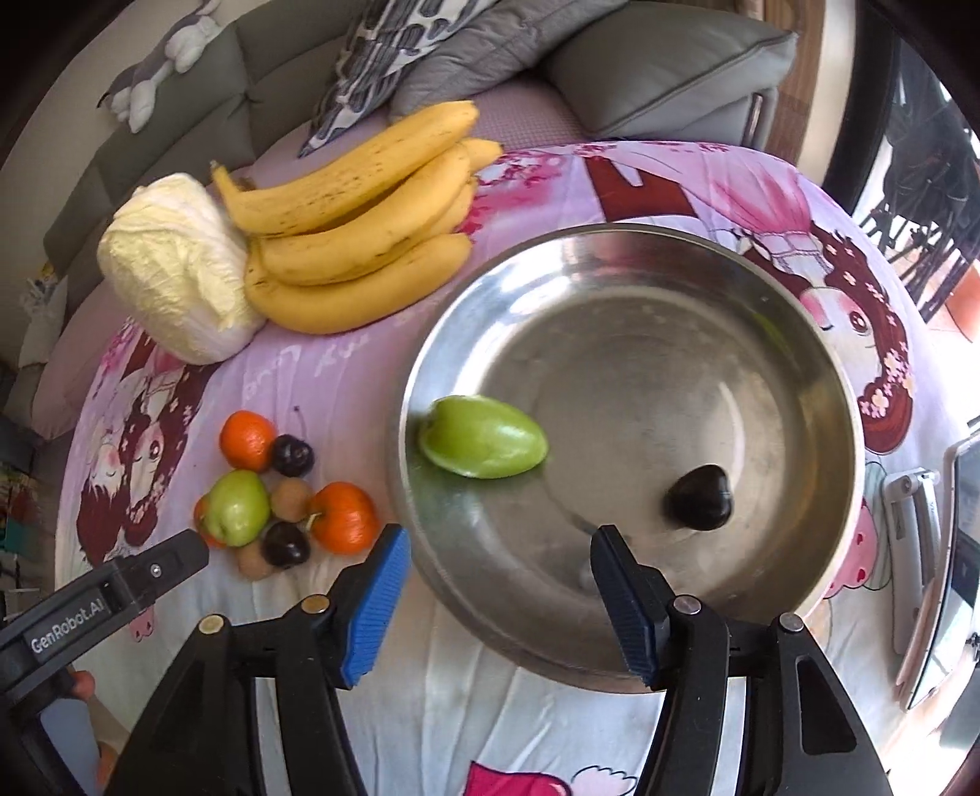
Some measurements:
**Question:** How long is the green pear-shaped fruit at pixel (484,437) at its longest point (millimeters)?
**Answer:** 60 mm

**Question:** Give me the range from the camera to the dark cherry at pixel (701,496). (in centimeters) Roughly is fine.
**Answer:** 14 cm

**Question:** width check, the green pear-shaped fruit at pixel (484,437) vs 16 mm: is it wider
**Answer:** yes

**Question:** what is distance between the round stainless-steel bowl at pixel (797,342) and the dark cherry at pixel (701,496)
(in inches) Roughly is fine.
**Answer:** 4 in

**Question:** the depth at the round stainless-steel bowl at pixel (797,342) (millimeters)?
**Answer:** 149 mm

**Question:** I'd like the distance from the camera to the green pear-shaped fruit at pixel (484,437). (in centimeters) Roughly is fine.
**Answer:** 16 cm

